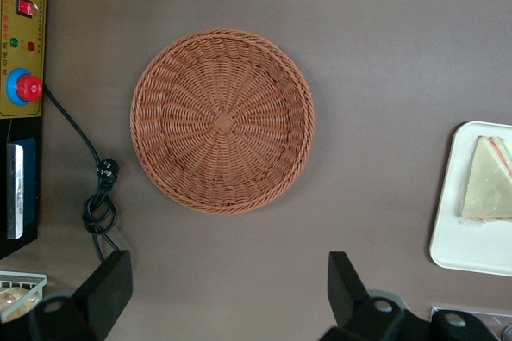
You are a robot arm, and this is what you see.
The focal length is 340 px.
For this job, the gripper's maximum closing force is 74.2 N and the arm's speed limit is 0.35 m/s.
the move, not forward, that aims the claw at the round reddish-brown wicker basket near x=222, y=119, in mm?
44 millimetres to the left, 35 millimetres up

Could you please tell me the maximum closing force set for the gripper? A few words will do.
74.2 N

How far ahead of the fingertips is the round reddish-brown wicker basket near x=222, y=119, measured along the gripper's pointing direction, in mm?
approx. 417 millimetres

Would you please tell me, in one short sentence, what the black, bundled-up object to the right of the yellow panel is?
It is a coiled black cable.

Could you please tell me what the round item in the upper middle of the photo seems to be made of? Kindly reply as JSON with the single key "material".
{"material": "wicker"}

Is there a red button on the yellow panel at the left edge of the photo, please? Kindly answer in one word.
Yes

